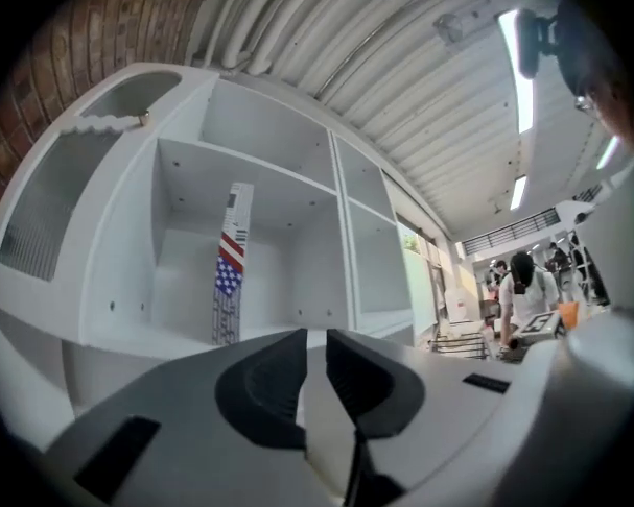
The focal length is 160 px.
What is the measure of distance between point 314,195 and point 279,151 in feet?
1.083

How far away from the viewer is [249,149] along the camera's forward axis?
50.7 centimetres

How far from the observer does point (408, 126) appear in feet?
4.080

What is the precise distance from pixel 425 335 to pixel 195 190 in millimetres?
3406

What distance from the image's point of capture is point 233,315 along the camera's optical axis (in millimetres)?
180

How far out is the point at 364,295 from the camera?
59.8cm

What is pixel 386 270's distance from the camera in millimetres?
535

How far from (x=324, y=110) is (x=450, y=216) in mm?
3492

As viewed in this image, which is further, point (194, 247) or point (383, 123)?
point (383, 123)

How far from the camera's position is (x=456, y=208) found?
2569mm

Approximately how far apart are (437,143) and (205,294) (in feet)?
7.957

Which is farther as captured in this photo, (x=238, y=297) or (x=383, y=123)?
(x=383, y=123)

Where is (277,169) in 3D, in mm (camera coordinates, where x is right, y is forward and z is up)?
(-78, 285, 167)

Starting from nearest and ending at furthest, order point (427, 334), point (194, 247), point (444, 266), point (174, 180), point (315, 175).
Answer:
point (174, 180) < point (194, 247) < point (315, 175) < point (427, 334) < point (444, 266)

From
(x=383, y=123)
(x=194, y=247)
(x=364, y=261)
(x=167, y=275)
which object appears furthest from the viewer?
(x=383, y=123)

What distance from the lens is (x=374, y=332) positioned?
12.50 inches

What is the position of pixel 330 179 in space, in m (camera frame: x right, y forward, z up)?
(0.037, 0.401, 0.198)

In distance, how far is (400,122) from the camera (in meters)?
1.215

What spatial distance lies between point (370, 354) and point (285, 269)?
0.442 meters

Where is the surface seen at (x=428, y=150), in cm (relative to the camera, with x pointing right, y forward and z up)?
(136.2, 149.0, 125.3)

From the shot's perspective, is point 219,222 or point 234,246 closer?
point 234,246

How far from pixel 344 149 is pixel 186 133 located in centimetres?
52.2

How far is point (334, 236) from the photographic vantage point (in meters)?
0.353
